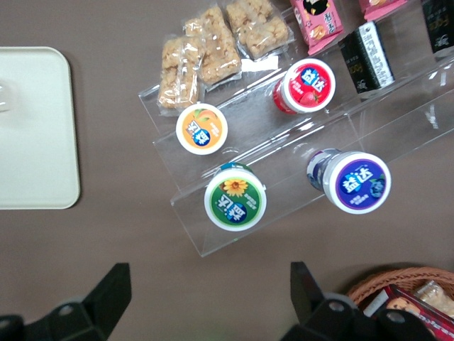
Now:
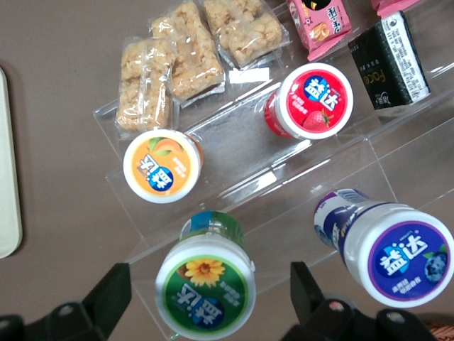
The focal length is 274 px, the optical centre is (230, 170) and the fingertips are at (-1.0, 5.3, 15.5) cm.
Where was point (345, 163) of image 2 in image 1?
[330, 130]
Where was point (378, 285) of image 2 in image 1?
[341, 199]
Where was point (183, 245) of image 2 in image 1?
[221, 172]
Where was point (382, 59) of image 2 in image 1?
[360, 55]
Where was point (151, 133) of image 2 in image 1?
[195, 106]
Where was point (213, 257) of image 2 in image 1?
[240, 178]
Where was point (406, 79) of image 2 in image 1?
[376, 70]
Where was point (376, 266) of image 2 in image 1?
[340, 186]
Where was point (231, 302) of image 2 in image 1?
[251, 207]
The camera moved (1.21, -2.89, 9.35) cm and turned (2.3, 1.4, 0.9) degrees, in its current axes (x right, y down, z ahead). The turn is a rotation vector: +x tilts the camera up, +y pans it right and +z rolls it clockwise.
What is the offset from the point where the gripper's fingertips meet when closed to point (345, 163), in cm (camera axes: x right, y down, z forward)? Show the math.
Match in image 1: (330, 130)
Lens distortion: small
Corrected for the turn = (330, 130) rotated by (-2.3, -1.4, -0.9) degrees = (321, 140)
Parallax in x = 321 - 345 = -24 px
Pixels from centre = 321 - 230 = 91 px
Depth = (focal length * move right - pixels from centre * move ahead) / parallax = (274 * 1.21 - 91 * 9.35) / (-24) = (331.54 - 850.85) / (-24) = -519.31 / (-24) = 21.6 cm
Right of the camera = (x - centre x) * depth / focal length = (345 - 230) * 21.6 / 274 = 9.1 cm
Down from the camera = (y - centre y) * depth / focal length = (163 - 170) * 21.6 / 274 = -0.6 cm
Offset = (right, down, depth) - fingertips = (9.1, -0.6, 21.6) - (-1.0, 5.3, 15.5) = (10.1, -5.9, 6.1) cm
Between the fingers? no
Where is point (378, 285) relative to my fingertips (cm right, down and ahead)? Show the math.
Match in image 1: (341, 199)
Lens distortion: small
Corrected for the turn = (341, 199) rotated by (-2.3, -1.4, -0.9) degrees = (334, 208)
Parallax in y = 208 - 285 = -77 px
Pixels from centre = 208 - 170 = 38 px
Depth = (focal length * move down - pixels from centre * move ahead) / parallax = (274 * (-2.89) - 38 * 9.35) / (-77) = (-791.86 - 355.3) / (-77) = -1147.16 / (-77) = 14.9 cm
Right of the camera ~ 8.2 cm
Down from the camera ~ 6.3 cm
Offset = (right, down, depth) - fingertips = (8.2, 6.3, 14.9) - (-1.0, 5.3, 15.5) = (9.2, 1.0, -0.6) cm
Between the fingers? no
